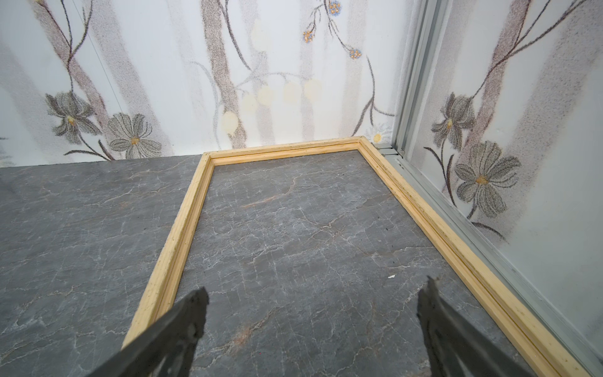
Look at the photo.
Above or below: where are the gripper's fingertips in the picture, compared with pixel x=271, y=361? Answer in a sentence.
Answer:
The gripper's fingertips appear above pixel x=271, y=361 in the picture.
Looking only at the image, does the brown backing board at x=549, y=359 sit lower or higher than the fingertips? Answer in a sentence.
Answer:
The brown backing board at x=549, y=359 is lower in the image.
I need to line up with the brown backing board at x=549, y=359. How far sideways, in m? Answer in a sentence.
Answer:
Lining my fingers up with the brown backing board at x=549, y=359 takes a sideways move of 0.187 meters right.
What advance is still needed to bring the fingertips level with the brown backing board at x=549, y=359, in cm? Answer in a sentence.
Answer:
Depth-wise, along the approach, the brown backing board at x=549, y=359 lies in front of the fingers by 2.5 centimeters.
